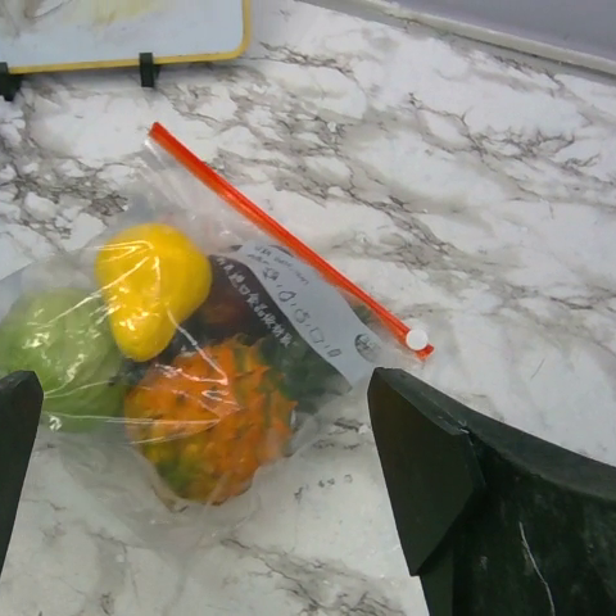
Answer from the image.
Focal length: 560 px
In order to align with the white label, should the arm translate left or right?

right

